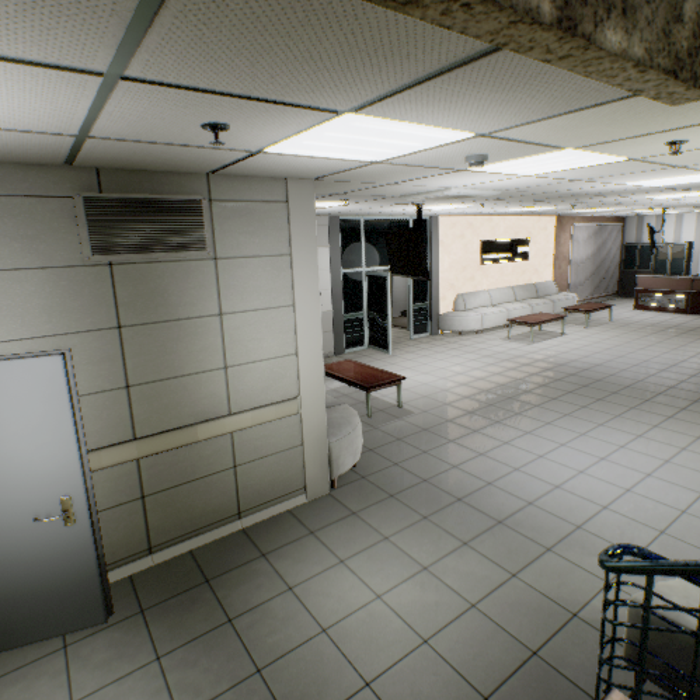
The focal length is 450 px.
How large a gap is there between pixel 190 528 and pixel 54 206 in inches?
114

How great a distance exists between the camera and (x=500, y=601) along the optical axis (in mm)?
3462

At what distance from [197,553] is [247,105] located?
3.75 metres

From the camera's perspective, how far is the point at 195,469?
13.4 ft

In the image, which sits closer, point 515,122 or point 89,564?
point 515,122

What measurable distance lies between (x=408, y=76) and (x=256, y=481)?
3832 millimetres

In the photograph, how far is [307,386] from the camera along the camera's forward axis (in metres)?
4.60

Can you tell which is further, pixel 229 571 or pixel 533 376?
pixel 533 376

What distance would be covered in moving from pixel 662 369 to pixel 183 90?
32.7ft

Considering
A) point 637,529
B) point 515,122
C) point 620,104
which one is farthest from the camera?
point 637,529

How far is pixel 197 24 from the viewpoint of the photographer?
1.20 metres

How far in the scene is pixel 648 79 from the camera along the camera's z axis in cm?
152

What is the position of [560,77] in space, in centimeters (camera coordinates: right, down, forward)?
(83, -107, 172)

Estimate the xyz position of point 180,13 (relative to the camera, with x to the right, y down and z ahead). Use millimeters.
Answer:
(-442, -878, 1133)

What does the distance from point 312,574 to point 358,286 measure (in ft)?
26.4

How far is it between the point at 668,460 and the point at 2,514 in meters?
6.53

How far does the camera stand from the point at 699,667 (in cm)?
244

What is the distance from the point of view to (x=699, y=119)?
2.48 metres

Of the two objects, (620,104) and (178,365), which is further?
(178,365)

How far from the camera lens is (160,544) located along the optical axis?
4017 mm

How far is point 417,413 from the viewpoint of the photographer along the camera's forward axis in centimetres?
716

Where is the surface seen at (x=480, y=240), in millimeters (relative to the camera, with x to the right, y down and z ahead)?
(3900, -3291, 13305)

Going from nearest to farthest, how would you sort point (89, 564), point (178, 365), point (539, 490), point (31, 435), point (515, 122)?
point (515, 122) → point (31, 435) → point (89, 564) → point (178, 365) → point (539, 490)
